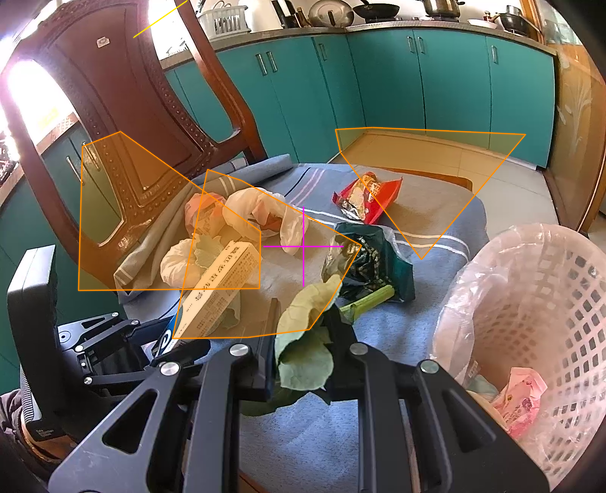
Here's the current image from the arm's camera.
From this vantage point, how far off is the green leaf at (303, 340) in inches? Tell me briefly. I'd estimate 3.3 inches.
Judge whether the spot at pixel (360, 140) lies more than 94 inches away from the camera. No.
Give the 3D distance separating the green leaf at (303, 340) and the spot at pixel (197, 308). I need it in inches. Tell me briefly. About 4.5 inches apart.
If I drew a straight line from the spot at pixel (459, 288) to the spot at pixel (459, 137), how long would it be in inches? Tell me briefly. roughly 56.1 inches
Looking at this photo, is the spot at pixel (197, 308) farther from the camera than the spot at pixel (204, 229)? No.
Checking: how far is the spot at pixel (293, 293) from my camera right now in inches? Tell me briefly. Around 8.8 inches.
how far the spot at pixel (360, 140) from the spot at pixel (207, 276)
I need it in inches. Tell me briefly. 58.3 inches
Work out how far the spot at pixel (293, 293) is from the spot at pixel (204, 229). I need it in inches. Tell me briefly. Approximately 7.0 inches.
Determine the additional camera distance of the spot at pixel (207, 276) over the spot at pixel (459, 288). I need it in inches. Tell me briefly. The spot at pixel (207, 276) is 2.7 inches farther back.
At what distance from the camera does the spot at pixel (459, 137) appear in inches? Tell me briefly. Roughly 41.0 inches.
